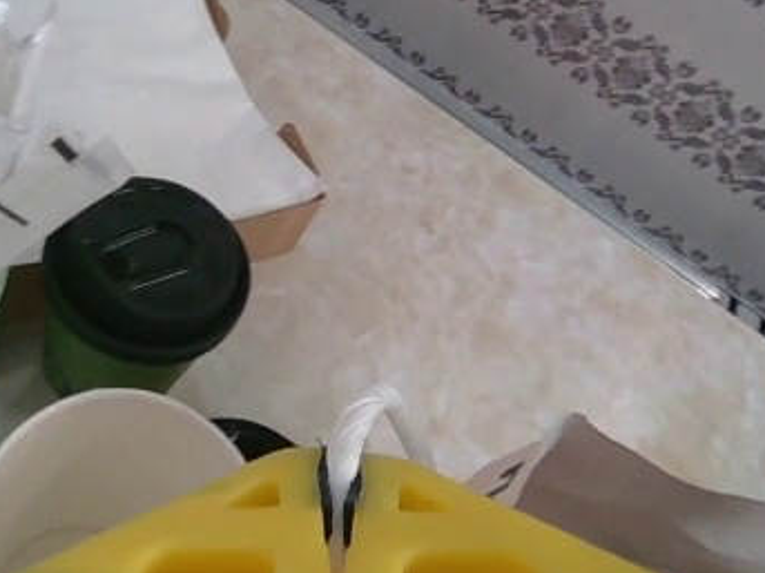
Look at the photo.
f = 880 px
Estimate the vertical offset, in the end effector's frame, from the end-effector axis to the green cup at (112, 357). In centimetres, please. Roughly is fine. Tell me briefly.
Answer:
Move 14 cm down.
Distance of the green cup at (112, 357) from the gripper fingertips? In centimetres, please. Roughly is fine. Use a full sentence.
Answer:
The straight-line distance between the gripper tips and the green cup at (112, 357) is 27 cm.
